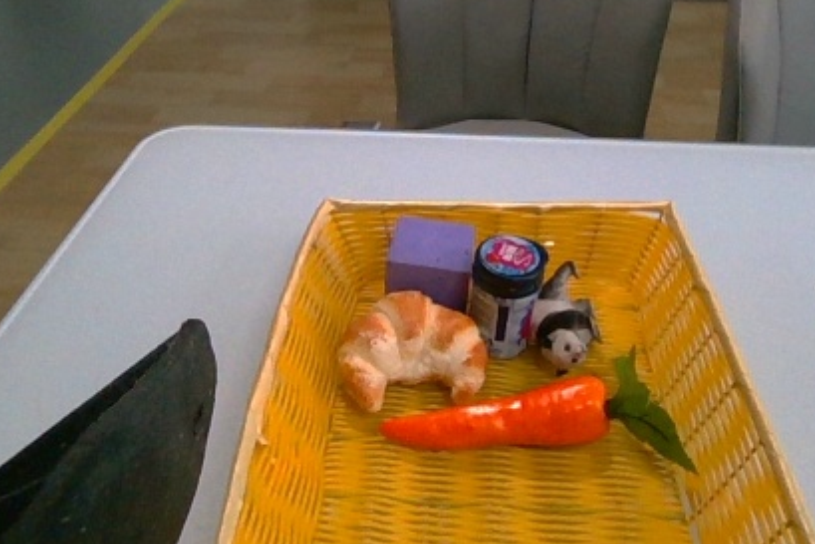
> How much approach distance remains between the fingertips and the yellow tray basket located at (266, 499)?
Roughly 190 millimeters.
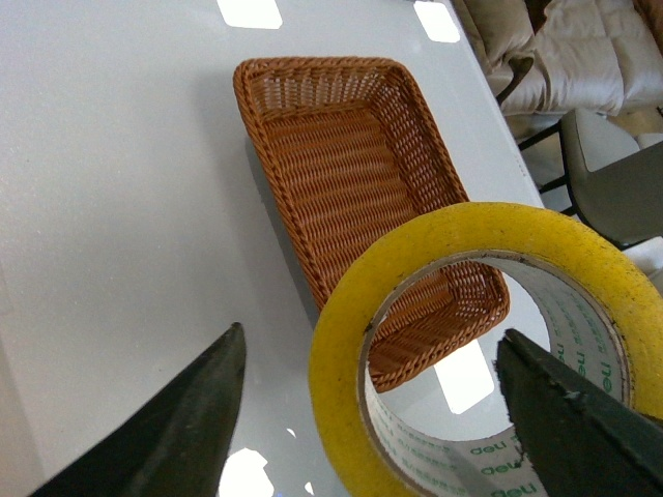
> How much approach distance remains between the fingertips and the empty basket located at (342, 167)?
Roughly 385 millimeters.
